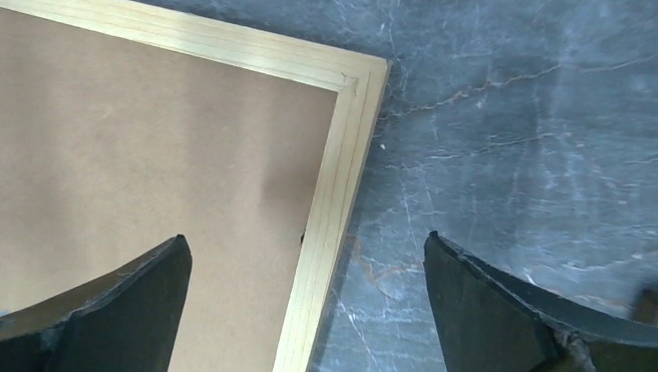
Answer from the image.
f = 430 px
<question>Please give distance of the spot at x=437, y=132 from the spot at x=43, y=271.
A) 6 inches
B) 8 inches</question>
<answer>B</answer>
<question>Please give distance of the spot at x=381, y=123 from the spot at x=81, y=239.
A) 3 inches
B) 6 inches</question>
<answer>B</answer>
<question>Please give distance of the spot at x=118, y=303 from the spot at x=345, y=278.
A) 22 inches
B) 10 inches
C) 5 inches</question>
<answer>C</answer>
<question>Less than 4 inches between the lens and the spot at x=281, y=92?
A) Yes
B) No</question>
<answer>B</answer>
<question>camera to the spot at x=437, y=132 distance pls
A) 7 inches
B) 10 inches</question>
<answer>A</answer>
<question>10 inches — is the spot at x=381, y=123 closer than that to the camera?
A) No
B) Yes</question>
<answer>B</answer>
